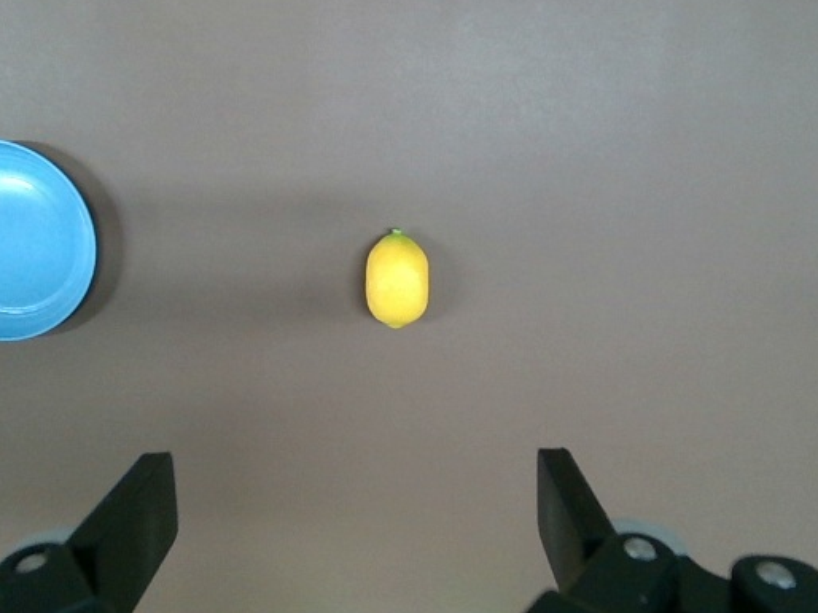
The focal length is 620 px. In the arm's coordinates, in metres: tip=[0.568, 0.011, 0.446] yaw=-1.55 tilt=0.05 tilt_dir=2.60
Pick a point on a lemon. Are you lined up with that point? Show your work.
Lemon: at (397, 263)
Spot straight below the gripper: (394, 224)
Error right in the image ≈ 0.002 m
Error up in the image ≈ -0.029 m
Image right, in the arm's axes = (cos(yaw), sin(yaw)) = (cos(-1.55), sin(-1.55)) = (0.021, -1.000)
Image up, in the arm's axes = (-sin(yaw), cos(yaw)) = (1.000, 0.021)
Move = error right · image right + error up · image up = 0.002 · (0.021, -1.000) + (-0.029) · (1.000, 0.021) = (-0.029, -0.003) m
New position = tip + move = (0.568, 0.011) + (-0.029, -0.003) = (0.539, 0.008) m
Length of the move = √((-0.029)² + (-0.003)²) = 0.029 m
Lined up (within 0.02 m)? 0.029 ≥ 0.02, so no
